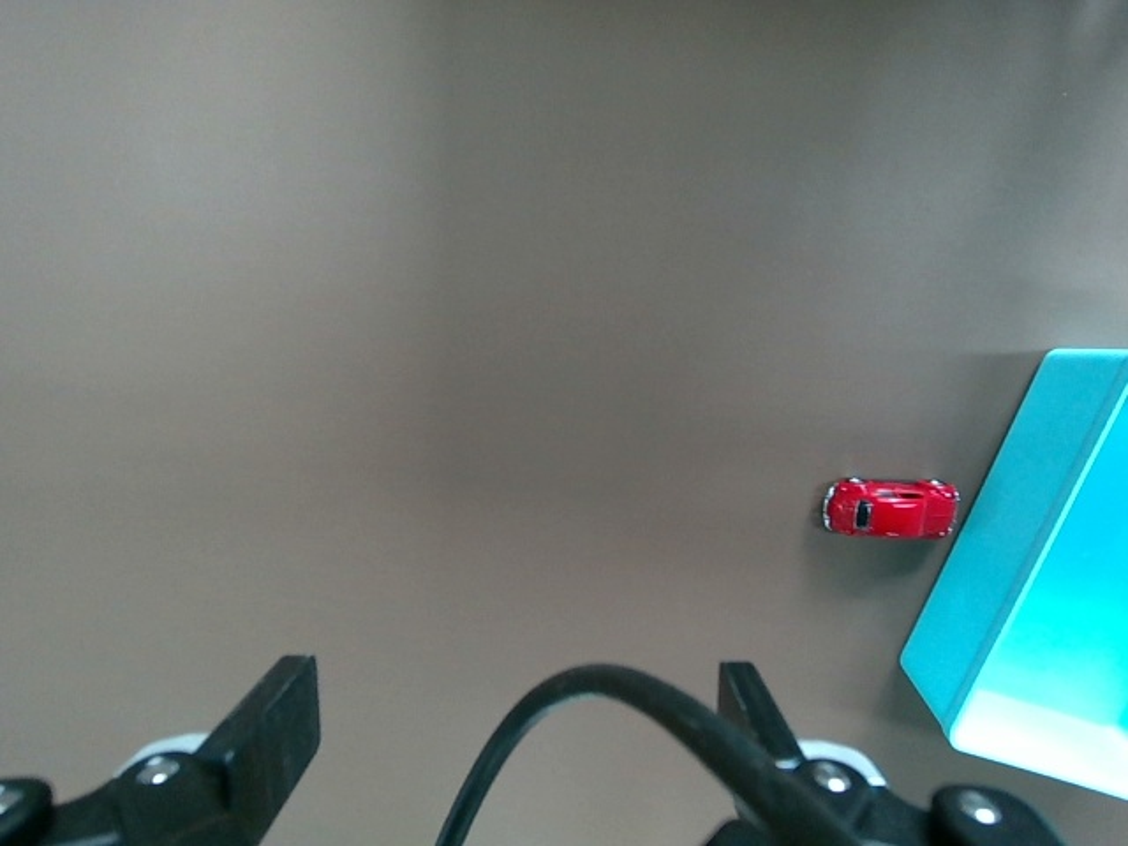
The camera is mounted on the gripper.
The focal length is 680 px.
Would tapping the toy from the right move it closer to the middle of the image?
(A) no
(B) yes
B
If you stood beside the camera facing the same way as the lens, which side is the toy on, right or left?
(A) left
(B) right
B
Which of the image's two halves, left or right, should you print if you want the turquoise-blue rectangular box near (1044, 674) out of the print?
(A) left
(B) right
A
